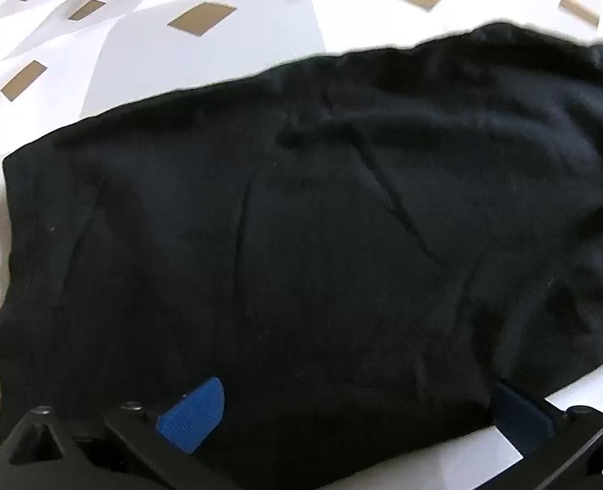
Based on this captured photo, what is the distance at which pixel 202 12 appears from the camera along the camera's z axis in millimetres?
294

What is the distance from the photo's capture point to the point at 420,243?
0.17m

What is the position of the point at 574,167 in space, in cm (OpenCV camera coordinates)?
(13.9, -4.4, 18.1)

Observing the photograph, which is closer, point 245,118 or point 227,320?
point 227,320

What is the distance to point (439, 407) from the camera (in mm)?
141

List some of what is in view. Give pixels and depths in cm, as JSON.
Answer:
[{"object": "black garment", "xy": [343, 230], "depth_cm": 17.9}, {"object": "patterned cloth", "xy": [252, 11], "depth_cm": 28.6}]

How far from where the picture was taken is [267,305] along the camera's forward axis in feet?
0.54

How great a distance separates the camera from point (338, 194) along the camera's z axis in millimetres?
187

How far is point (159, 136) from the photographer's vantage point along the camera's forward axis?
21.6cm

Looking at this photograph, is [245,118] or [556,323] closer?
[556,323]

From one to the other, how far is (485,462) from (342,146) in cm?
15.4

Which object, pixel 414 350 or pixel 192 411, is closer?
pixel 192 411

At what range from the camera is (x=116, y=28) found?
305 millimetres

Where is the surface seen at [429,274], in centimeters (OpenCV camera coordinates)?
(5.2, 1.2, 16.5)

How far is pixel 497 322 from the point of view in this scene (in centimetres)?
15.2

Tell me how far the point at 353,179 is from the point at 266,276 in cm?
6.0

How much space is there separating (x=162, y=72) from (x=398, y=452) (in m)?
0.26

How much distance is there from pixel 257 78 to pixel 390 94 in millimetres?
71
